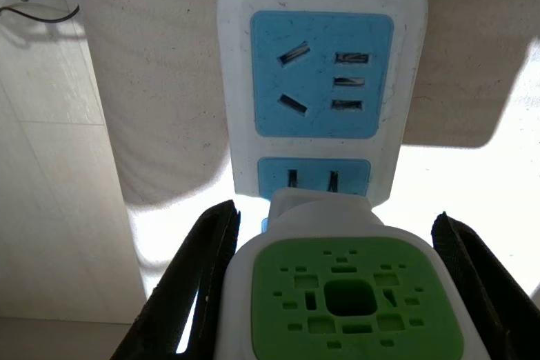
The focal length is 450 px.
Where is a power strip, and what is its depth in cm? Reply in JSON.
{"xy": [318, 47], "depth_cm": 10.3}
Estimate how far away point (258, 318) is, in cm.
7.6
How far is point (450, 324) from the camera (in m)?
0.076
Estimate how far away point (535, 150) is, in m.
0.170
